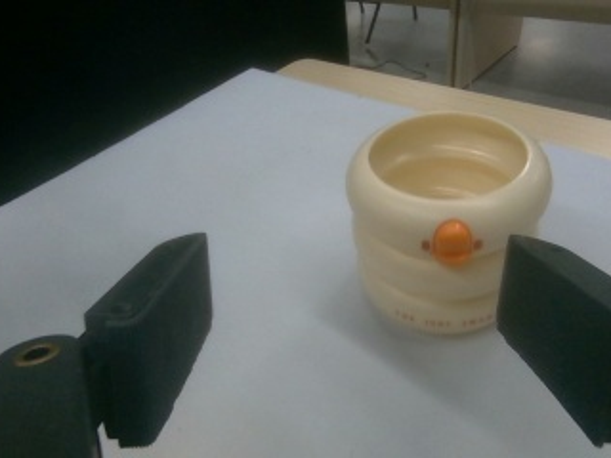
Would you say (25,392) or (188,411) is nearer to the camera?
(25,392)

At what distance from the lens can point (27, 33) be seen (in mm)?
700

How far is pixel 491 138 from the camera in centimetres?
23.2

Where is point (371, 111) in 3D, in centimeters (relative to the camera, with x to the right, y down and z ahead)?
(7.2, -12.8, 45.2)

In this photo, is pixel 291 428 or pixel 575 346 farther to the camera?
pixel 291 428

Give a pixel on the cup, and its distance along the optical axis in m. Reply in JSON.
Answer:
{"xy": [445, 229], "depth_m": 0.181}

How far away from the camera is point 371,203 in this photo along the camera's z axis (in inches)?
8.03

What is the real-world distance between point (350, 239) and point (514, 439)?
0.548 ft

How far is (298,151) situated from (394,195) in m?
0.236

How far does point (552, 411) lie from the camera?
0.679 ft

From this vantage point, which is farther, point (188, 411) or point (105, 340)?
point (188, 411)

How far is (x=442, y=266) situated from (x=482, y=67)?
1.876 metres

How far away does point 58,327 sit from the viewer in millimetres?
306

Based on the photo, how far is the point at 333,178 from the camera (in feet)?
1.239

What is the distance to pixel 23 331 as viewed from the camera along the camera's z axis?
0.309m

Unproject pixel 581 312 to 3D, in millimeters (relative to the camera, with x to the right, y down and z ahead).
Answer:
(49, 15, 73)

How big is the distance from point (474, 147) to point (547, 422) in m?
0.152

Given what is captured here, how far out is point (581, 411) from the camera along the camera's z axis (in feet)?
0.240
